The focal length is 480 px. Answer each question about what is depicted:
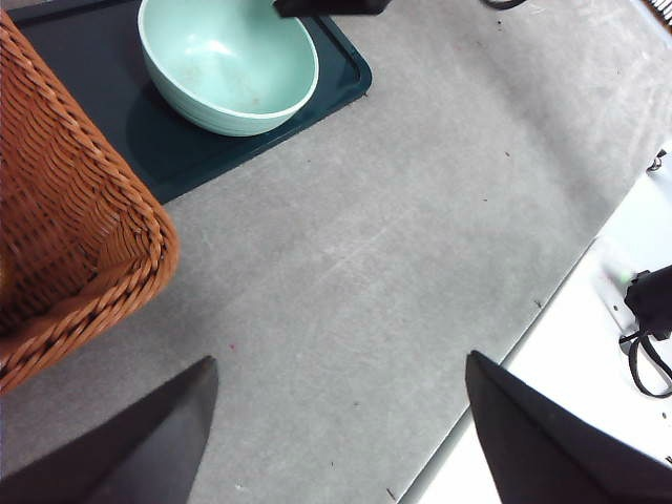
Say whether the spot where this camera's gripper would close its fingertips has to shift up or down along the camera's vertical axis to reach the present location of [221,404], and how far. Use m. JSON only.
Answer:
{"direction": "down", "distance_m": 0.062}

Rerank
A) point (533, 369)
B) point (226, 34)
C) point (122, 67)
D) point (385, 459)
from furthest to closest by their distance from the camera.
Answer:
point (533, 369), point (226, 34), point (122, 67), point (385, 459)

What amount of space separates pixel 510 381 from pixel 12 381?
0.203 meters

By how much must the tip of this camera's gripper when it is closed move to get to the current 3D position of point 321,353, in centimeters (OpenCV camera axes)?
(-1.6, 4.0, 20.4)

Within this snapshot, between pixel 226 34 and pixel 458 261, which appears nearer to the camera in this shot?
pixel 226 34

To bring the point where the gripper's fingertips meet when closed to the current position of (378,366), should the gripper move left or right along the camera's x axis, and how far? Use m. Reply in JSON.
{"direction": "right", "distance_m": 0.024}

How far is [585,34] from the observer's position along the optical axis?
0.672m

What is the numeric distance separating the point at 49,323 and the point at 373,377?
0.665 ft

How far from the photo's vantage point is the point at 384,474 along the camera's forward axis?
315 millimetres

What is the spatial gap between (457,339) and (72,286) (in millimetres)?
272

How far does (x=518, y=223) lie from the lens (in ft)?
1.524

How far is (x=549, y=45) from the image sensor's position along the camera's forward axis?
61.7 cm

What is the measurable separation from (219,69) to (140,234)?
185 millimetres

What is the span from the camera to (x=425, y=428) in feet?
1.115

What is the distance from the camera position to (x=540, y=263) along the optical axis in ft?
1.494

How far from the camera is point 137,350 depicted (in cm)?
27.9

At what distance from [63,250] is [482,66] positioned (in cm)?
45.8

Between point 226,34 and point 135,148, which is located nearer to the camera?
point 135,148

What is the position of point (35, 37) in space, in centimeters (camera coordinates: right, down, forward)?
(-20.7, -14.5, 31.9)

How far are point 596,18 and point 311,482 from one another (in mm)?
752

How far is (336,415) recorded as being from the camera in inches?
12.43

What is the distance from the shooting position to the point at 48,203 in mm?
277

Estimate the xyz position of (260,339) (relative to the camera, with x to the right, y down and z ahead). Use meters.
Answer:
(-0.055, 0.057, 0.313)

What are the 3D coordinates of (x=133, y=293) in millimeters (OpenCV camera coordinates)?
(-102, 20, 232)

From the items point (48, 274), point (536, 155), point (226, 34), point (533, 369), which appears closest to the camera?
point (48, 274)

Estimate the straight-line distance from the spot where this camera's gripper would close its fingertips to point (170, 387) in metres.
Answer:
0.043
